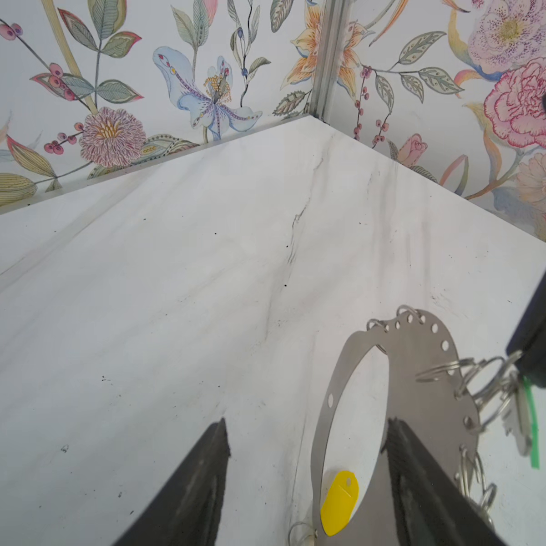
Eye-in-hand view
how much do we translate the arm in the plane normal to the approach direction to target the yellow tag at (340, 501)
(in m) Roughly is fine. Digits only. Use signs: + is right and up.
[0.02, -0.15]

